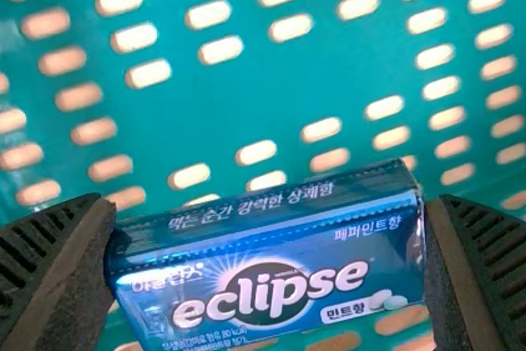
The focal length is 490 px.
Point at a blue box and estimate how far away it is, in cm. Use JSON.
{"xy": [292, 257], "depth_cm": 11.3}
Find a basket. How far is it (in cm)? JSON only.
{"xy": [152, 41], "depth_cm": 20.6}
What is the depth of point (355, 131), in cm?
23.2
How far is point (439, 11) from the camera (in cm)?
22.4
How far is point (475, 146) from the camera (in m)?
0.247
